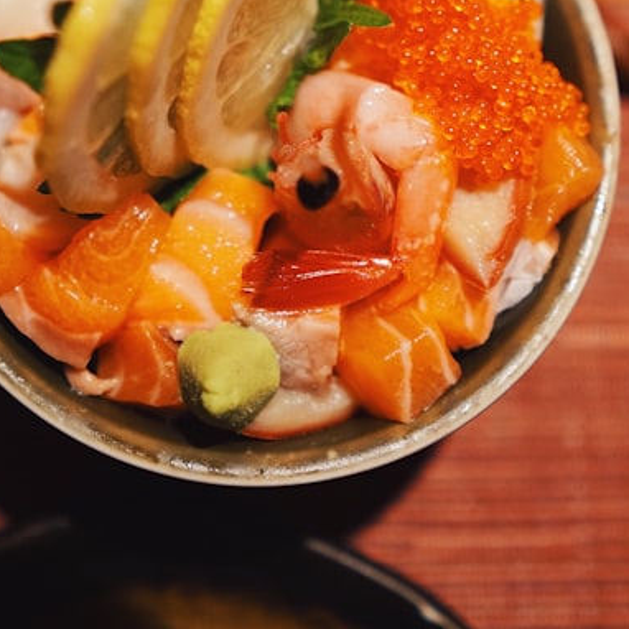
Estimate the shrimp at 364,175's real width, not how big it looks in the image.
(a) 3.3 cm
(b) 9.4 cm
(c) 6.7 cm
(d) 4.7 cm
d
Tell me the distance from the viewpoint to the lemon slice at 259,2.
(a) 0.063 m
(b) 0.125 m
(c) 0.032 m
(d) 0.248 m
d
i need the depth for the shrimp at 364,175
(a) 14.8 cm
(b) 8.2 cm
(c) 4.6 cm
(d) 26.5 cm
d
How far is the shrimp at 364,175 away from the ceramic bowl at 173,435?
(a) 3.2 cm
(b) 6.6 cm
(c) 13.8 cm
b
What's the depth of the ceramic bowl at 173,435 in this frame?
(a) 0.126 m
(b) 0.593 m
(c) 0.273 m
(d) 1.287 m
c
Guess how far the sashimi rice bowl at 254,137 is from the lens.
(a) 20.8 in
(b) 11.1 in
b
